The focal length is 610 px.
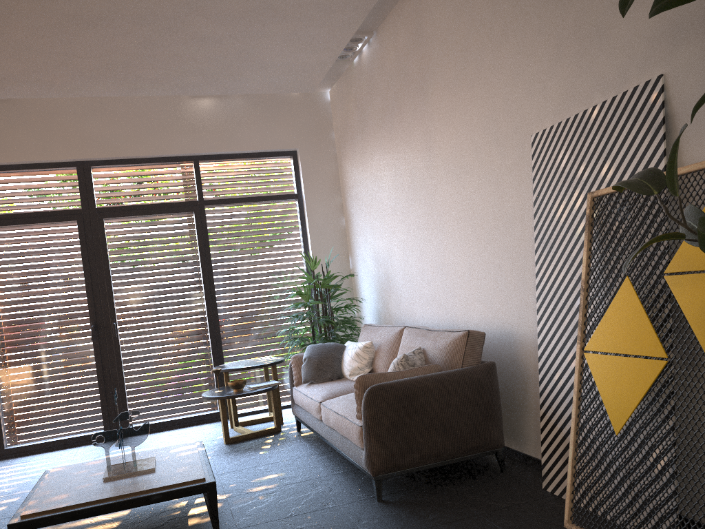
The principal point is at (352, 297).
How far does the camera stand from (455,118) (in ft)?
14.2

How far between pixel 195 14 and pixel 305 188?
8.64 feet

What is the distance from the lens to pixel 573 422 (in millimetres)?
2960

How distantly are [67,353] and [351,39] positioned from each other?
4.22 m

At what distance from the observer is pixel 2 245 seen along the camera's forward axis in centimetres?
614

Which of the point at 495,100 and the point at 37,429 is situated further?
the point at 37,429

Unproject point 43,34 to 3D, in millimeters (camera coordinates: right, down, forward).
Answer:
(-2301, -1961, 4543)

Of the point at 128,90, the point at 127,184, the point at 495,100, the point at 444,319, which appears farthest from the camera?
the point at 127,184

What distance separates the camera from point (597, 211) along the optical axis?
9.83ft

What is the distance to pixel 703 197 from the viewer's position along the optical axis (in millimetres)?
2484

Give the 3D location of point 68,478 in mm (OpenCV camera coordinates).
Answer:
(-1769, 1122, 3796)

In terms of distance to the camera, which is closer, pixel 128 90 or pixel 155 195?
pixel 128 90

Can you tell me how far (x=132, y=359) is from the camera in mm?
6493

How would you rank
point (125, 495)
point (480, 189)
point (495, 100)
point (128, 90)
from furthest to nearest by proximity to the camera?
1. point (128, 90)
2. point (480, 189)
3. point (495, 100)
4. point (125, 495)

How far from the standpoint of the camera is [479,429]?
12.3ft

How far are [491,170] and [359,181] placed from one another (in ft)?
8.61

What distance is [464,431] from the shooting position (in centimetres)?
372

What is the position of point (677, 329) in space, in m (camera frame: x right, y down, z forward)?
(1.43, 0.14, 2.69)

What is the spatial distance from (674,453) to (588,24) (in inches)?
80.5

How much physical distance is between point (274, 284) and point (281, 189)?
1.11 meters

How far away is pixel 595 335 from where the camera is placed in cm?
288

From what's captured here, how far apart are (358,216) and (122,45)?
9.20 ft

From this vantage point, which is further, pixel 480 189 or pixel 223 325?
pixel 223 325
